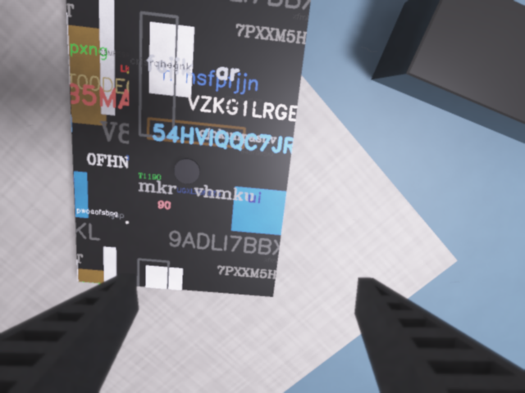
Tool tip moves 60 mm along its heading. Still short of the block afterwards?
Yes

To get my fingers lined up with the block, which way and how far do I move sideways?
Right 114 mm

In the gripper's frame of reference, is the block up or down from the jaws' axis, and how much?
Up 72 mm

